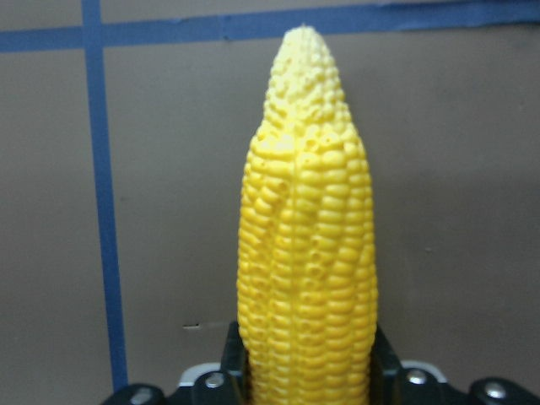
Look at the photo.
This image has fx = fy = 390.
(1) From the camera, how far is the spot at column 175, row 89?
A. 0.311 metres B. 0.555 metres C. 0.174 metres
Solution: C
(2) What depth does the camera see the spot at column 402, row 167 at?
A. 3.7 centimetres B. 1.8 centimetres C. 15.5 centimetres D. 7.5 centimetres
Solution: C
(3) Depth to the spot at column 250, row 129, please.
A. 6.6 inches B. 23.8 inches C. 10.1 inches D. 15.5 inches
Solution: A
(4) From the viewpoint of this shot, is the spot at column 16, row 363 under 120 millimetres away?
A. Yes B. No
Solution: B
